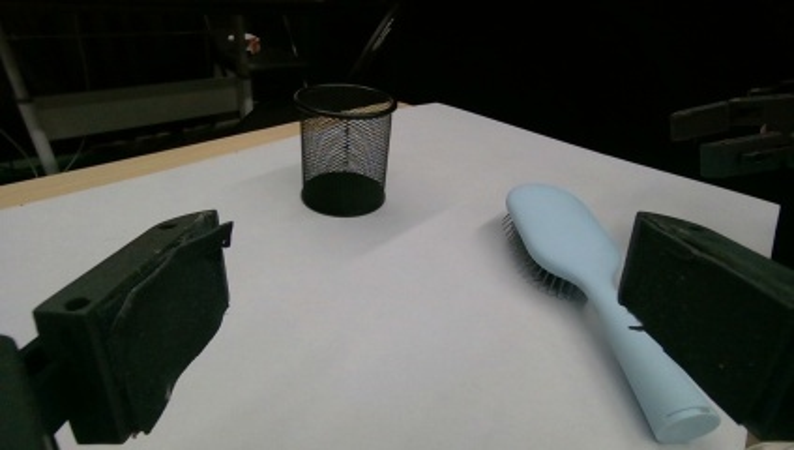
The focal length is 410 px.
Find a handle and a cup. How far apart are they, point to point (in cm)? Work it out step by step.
Handle: pixel (682, 417), depth: about 20.2 cm
Cup: pixel (354, 171), depth: about 35.3 cm
Gap in the image plane: about 22.9 cm
Depth gap = 35.3 - 20.2 = 15.1 cm
Total distance = sqrt(gap in the image plane^2 + depth gap^2) = sqrt(22.9^2 + 15.1^2) = 27.4 cm
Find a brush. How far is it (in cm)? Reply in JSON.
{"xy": [555, 229], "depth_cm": 31.2}
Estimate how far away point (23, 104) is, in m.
1.240
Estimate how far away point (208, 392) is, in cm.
21.5
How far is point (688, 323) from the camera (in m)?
0.077
